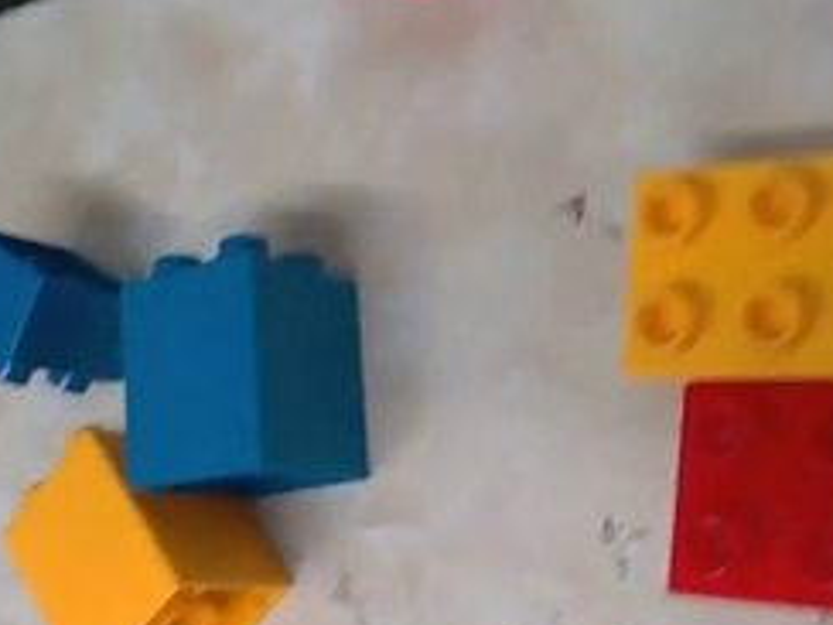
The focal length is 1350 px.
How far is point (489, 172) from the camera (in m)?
0.241
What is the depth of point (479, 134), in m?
0.243
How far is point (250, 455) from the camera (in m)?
0.227
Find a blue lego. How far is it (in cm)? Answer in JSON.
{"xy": [244, 339], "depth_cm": 23.0}
